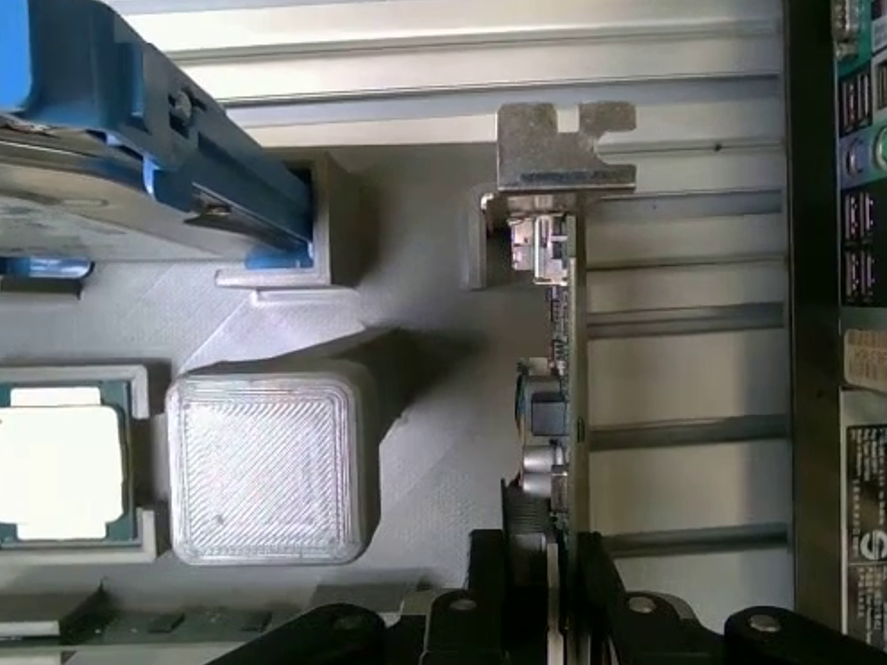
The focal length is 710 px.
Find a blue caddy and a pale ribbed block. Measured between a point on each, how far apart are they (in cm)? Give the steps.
Blue caddy: at (115, 84), depth ≈ 8.7 cm
Pale ribbed block: at (263, 463), depth ≈ 9.9 cm
Difference in the image plane ≈ 5.1 cm
Depth difference = 9.9 - 8.7 = 1.2 cm
Total distance = √(difference in the image plane² + depth difference²) = √(5.1² + 1.2²) = 5.2 cm
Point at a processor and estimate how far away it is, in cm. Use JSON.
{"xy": [58, 456], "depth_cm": 22.1}
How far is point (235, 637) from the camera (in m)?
0.23
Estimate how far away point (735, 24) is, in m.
0.24
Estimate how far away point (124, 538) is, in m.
0.23
